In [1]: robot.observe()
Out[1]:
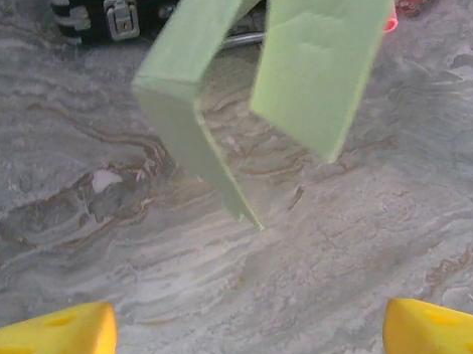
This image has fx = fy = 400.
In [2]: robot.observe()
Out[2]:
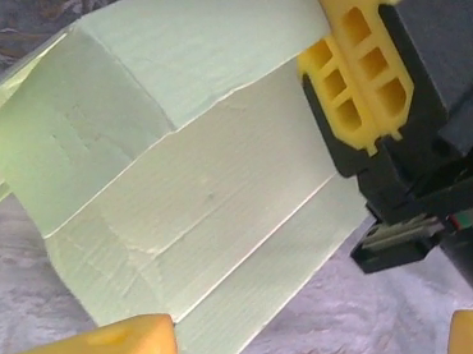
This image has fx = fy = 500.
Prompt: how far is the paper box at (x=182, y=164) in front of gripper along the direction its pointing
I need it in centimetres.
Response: 15.5 centimeters.

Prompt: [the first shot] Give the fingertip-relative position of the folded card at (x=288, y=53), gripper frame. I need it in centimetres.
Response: Right by 0.9 centimeters / up by 5.8 centimeters / forward by 2.1 centimeters.

